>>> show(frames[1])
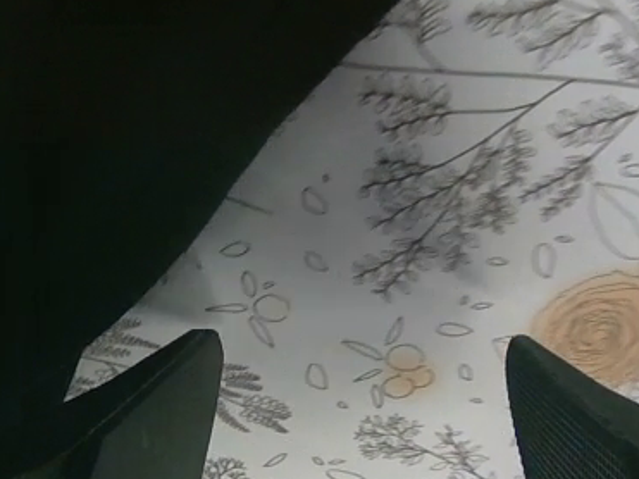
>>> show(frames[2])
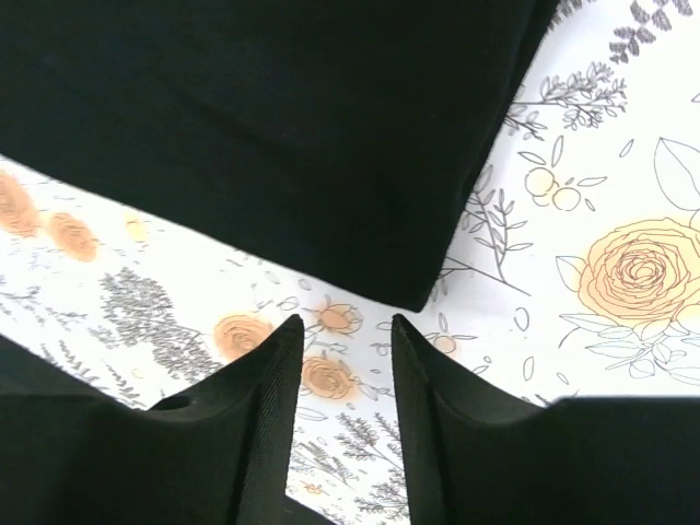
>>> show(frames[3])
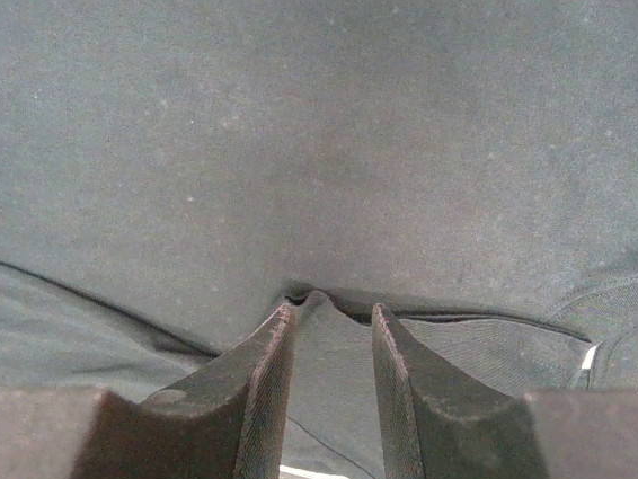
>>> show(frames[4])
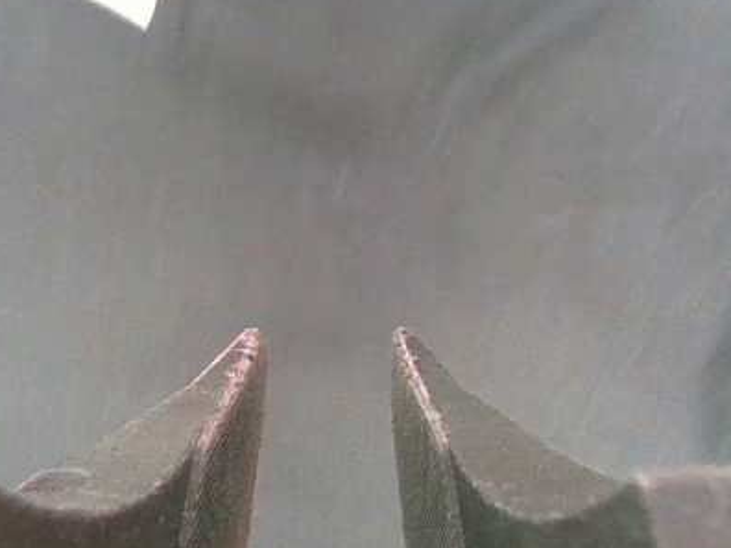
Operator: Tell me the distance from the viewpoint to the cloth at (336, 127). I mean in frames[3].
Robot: 201 mm.
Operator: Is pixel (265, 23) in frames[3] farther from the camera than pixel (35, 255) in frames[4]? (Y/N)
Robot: N.
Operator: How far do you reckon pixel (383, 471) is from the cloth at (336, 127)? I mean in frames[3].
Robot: 249 mm.
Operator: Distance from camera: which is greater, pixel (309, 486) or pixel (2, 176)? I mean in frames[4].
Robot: Pixel (309, 486).
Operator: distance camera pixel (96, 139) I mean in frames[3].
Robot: 222 mm.
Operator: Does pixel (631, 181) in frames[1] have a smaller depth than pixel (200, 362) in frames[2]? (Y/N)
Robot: Y.
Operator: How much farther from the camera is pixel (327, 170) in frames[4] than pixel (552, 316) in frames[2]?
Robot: 78 mm.
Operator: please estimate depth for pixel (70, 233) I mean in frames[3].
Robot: 251 mm.
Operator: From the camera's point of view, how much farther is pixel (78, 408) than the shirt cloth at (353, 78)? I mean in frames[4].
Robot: 53 mm.
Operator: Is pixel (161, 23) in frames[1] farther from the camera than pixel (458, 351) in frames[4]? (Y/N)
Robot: N.
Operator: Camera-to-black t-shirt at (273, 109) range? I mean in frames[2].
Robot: 149 mm.
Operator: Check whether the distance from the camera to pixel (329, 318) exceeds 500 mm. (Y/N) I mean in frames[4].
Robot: N.
